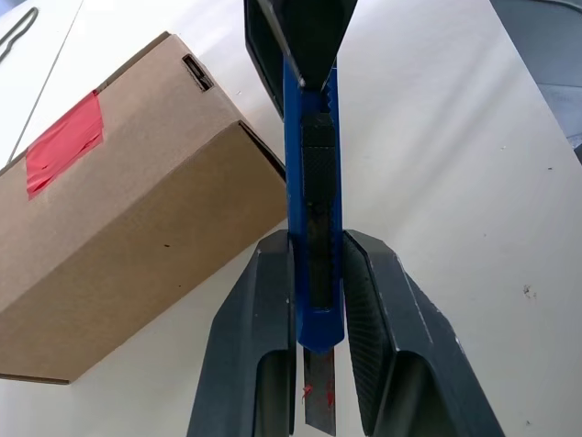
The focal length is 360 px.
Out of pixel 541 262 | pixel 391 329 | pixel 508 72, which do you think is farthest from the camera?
pixel 508 72

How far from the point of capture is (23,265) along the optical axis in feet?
0.475

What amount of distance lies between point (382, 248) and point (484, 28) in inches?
7.99

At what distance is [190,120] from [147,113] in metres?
0.032

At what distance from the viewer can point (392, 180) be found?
18.7cm

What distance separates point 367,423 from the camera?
70 millimetres

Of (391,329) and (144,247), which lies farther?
(144,247)

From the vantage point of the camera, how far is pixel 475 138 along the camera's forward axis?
18.0 centimetres

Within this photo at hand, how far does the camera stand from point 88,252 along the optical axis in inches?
5.40

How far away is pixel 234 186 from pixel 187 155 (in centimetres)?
2.5

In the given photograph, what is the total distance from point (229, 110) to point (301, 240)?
0.063 metres

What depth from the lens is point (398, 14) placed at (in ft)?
0.834

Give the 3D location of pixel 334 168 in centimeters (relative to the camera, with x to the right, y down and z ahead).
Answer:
(1.1, -1.3, 9.4)

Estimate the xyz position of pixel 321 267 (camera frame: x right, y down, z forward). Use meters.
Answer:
(0.008, 0.013, 0.095)

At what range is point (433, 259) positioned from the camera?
0.514 feet

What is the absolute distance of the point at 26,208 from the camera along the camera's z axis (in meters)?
0.166

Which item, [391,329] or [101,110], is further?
[101,110]

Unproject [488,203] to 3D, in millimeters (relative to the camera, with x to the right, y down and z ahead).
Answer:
(88, -7, 159)

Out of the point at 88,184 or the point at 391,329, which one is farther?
the point at 88,184

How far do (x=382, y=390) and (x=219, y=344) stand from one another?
1.16 inches

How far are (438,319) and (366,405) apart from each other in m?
0.023

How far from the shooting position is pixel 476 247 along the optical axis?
151mm

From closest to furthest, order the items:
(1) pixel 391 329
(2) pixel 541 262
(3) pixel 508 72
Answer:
(1) pixel 391 329
(2) pixel 541 262
(3) pixel 508 72
